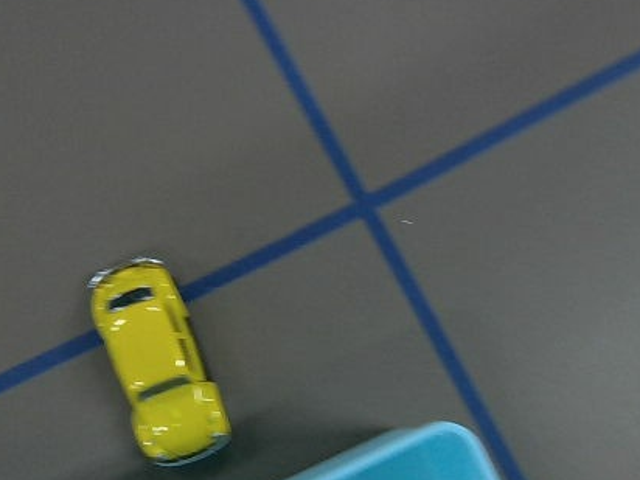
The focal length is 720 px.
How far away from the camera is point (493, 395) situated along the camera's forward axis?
1.424ft

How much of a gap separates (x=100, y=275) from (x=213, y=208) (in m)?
0.08

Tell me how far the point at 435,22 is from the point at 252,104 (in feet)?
0.43

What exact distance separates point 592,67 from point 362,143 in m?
0.16

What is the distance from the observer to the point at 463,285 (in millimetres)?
445

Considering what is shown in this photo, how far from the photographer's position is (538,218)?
45.5 centimetres

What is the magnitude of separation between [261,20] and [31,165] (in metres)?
0.17

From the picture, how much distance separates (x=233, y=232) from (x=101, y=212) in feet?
0.27

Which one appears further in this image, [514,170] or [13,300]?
[514,170]

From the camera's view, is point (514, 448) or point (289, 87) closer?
point (514, 448)

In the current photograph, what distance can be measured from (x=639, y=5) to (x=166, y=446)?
407 mm

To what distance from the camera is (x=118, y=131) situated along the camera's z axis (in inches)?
17.59

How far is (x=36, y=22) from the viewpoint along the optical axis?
18.01 inches

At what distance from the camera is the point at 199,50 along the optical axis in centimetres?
46.0

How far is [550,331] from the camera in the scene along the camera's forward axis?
17.44 inches

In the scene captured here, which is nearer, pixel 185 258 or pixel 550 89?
pixel 185 258

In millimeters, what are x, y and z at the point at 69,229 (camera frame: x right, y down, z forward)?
(-152, -7, 434)

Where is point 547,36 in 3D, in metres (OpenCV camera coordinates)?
(0.147, -0.131, 0.475)

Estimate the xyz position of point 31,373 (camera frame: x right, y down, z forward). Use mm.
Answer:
(-171, 79, 418)

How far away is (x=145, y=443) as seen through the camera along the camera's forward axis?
385 mm

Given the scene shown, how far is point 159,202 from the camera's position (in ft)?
1.44
